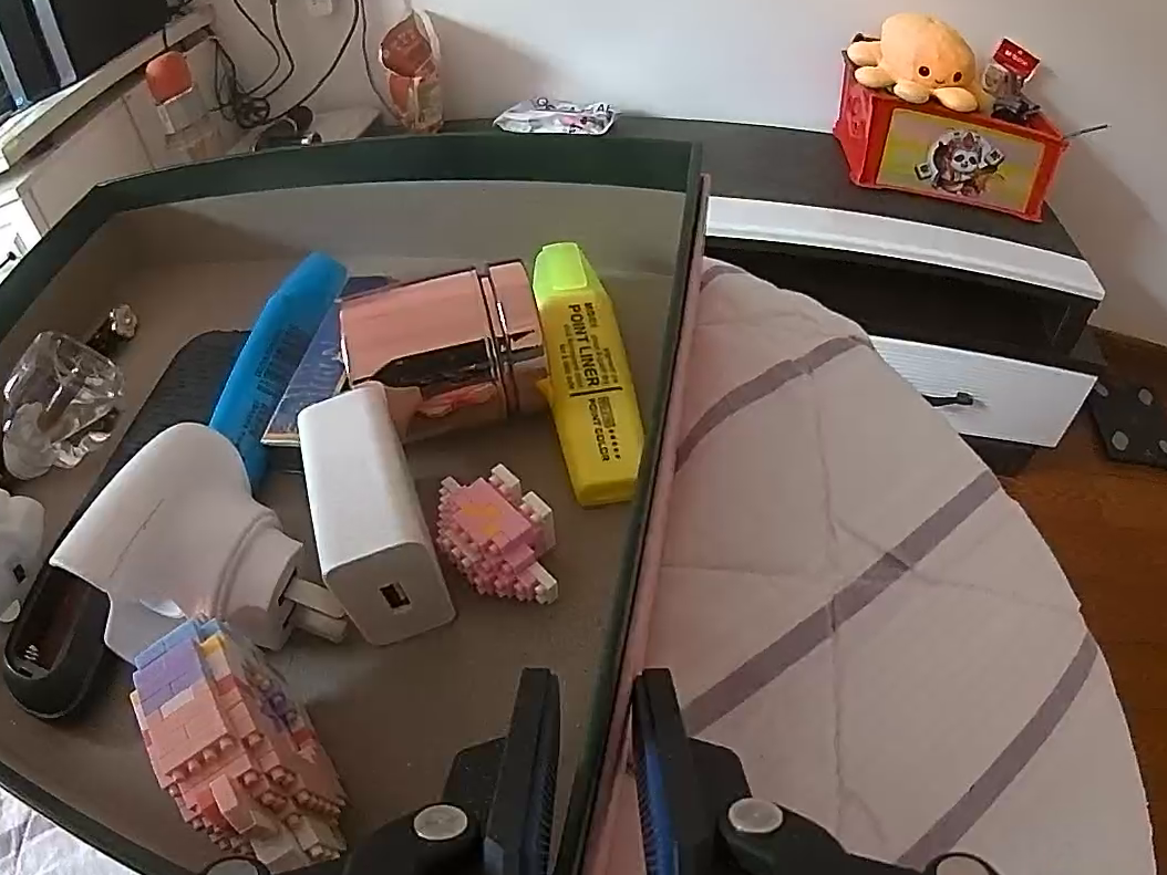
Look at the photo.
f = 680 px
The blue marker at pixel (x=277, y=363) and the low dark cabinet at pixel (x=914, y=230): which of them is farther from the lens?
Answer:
The low dark cabinet lies farther out.
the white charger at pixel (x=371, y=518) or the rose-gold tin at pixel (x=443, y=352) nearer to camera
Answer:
The white charger, by the look of it.
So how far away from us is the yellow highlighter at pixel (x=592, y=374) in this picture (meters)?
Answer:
Approximately 0.195 m.
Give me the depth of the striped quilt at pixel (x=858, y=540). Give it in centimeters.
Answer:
It's 17.4 cm away.
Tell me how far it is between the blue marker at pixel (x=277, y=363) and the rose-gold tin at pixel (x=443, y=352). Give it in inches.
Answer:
Around 2.8 in.
